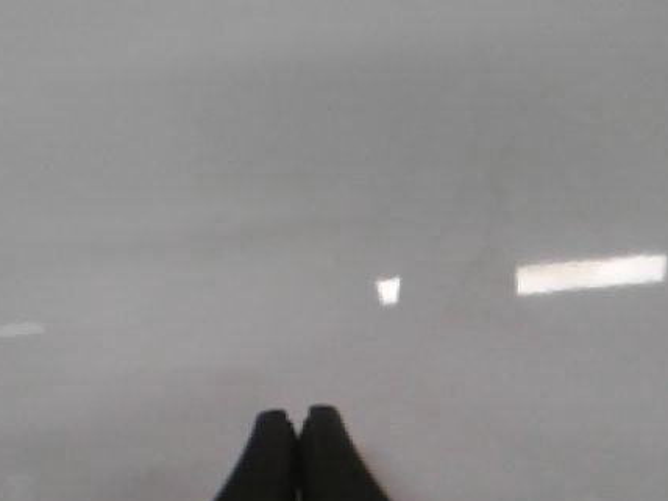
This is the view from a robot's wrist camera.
Find the real distance, not the image one, between point (223,166) and point (105,92). Use centimetres.
~3.4 centimeters.
What's the depth of point (105,92) in this frame? Use centimetres.
~17.7 centimeters.
Point (272,292) is how far from the camera? Use centimetres.
~16.8 centimeters.
From the camera, how far is point (145,314)? Use centimetres.
~17.2 centimeters.
